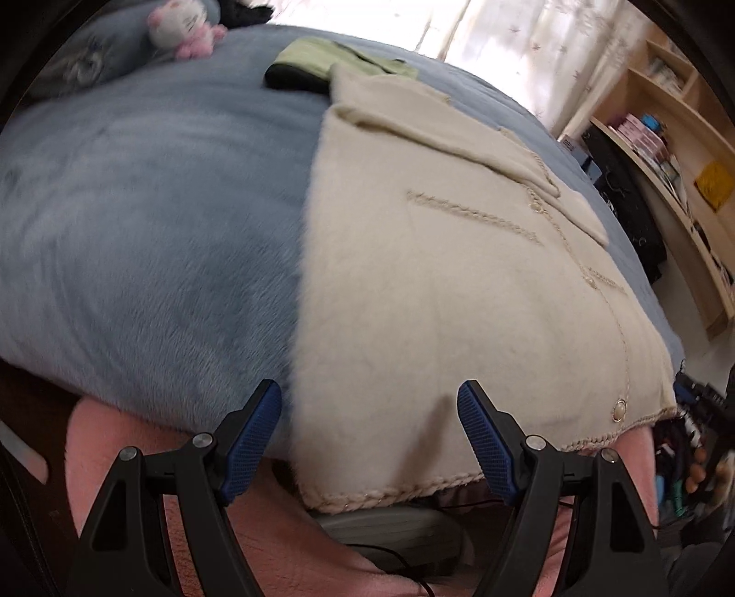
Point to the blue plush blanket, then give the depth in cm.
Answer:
(152, 239), 12.4 cm

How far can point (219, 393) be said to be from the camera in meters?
0.11

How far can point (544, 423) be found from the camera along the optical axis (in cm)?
13.6

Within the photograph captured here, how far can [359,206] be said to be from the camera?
0.18 m

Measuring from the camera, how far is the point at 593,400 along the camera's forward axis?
0.16 m

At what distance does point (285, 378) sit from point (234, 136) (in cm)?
22.4

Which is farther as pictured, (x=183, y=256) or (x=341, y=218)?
(x=341, y=218)

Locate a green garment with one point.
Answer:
(340, 57)

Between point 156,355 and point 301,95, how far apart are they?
378 millimetres

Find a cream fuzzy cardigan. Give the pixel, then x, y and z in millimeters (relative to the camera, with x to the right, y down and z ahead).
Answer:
[437,294], at (39, -10, 152)

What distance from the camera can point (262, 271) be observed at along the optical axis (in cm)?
13.9

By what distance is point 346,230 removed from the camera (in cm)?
16.1

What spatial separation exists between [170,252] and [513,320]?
0.20 m

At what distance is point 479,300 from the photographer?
0.16 m

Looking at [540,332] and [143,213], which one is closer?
[143,213]

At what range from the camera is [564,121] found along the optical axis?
97.6cm

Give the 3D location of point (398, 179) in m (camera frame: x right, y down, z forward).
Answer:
(0.027, -0.109, 0.213)

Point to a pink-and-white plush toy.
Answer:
(183, 27)

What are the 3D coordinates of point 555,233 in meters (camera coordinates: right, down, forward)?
(0.223, -0.095, 0.274)

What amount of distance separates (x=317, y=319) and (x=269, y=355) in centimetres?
2.7

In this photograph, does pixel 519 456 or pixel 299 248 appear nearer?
pixel 519 456
